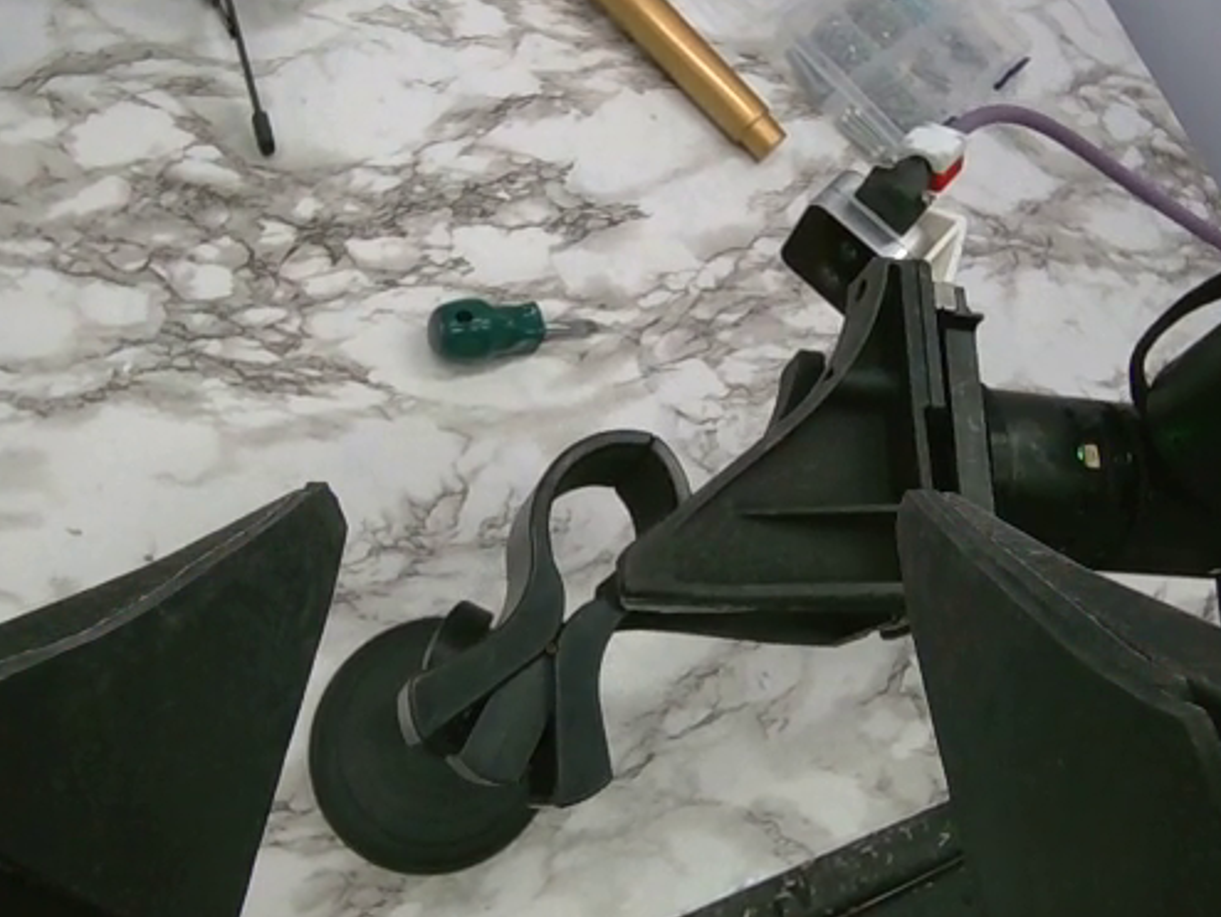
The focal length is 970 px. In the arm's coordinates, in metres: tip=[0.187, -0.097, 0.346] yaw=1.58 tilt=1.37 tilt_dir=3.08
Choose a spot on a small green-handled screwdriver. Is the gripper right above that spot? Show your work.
Small green-handled screwdriver: at (470, 332)
Where the gripper would land: (496, 660)
Error right in the picture ≈ 0.008 m (as if seen from straight overhead; perspective puts the point's pixel left of the landing spot)
Error up in the picture ≈ 0.209 m
Picture right, in the arm's axes = (cos(yaw), sin(yaw)) = (cos(1.58), sin(1.58)) = (-0.009, 1.000)
Picture up, in the arm's axes = (-sin(yaw), cos(yaw)) = (-1.000, -0.009)
Move = error right × picture right + error up × picture up = 0.008 × (-0.009, 1.000) + 0.209 × (-1.000, -0.009) = (-0.209, 0.006) m
Goal = tip + move = (0.187, -0.097) + (-0.209, 0.006) = (-0.022, -0.091) m
Distance to move = √((-0.209)² + 0.006²) = 0.209 m
Lined up (within 0.02 m)? 0.209 ≥ 0.02, so no
